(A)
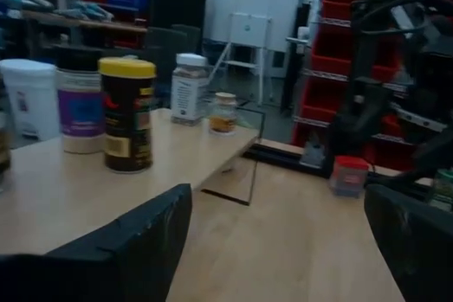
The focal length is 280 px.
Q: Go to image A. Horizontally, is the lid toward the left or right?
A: left
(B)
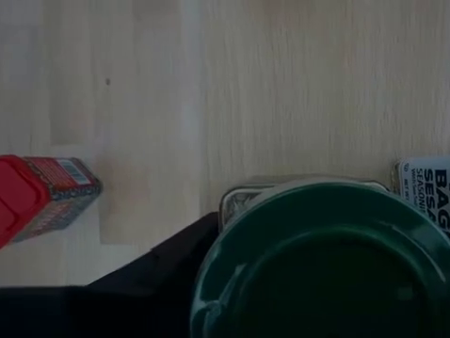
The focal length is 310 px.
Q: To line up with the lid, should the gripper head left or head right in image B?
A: left
